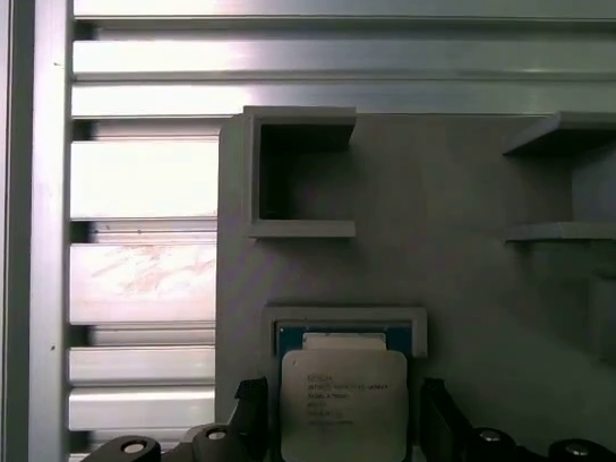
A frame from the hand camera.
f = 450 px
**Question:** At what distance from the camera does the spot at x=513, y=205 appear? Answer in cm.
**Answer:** I'd say 16.9cm.

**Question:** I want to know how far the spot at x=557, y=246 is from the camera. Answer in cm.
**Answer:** The camera is 16.9cm from the spot at x=557, y=246.

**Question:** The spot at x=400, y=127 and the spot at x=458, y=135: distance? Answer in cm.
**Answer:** approx 2.2cm

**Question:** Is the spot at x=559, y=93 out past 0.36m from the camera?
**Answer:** Nope.

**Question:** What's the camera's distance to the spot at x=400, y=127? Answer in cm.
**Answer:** Maybe 17.1cm.

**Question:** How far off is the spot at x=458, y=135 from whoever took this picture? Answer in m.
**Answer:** Depth: 0.170m.

